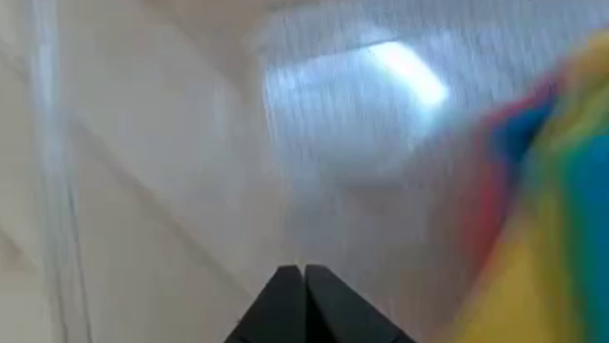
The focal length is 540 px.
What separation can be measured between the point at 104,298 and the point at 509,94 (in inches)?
5.51

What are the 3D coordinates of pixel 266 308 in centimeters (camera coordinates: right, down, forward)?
(-0.6, 2.1, 8.3)

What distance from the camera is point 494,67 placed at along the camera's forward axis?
0.165 meters

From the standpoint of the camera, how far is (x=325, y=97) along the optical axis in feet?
0.555

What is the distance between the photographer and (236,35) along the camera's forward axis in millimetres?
174

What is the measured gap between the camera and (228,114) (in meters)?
0.172

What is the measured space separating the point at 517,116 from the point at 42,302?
161 mm

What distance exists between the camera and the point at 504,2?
166 millimetres

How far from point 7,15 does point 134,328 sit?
0.118 m

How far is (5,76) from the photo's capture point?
0.181 metres

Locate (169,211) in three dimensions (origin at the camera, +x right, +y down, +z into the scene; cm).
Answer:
(-4.4, 1.3, 17.1)

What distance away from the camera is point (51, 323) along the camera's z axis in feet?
0.565

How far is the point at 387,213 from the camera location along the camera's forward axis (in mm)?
164

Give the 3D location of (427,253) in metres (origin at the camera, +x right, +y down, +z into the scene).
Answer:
(0.035, 0.024, 0.162)

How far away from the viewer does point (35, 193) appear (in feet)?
0.579

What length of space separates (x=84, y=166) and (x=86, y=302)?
4.5 centimetres

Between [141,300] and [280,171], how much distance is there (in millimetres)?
62
